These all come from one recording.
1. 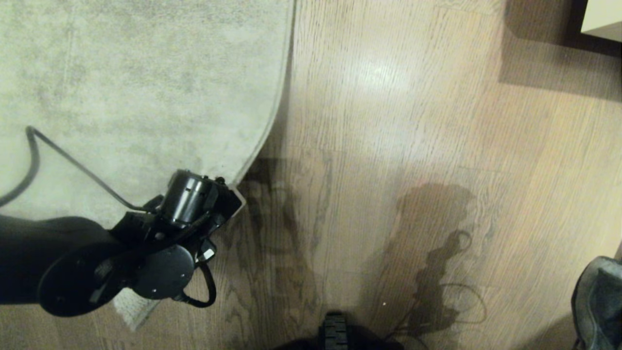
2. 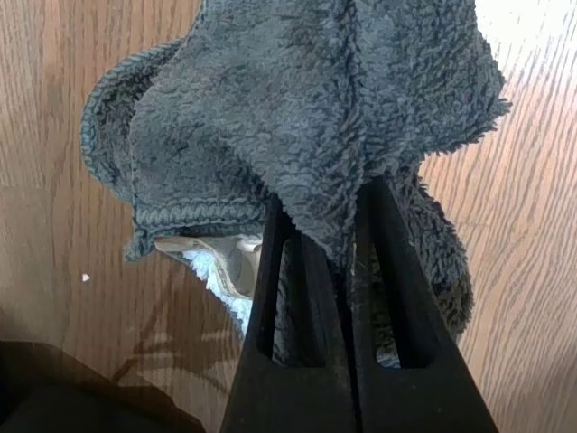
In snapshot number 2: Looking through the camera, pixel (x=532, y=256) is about 49.4cm away.
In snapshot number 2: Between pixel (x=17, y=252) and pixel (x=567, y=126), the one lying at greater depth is pixel (x=17, y=252).
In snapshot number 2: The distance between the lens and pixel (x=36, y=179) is 48.4cm.
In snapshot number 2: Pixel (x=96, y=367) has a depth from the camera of 56.4cm.
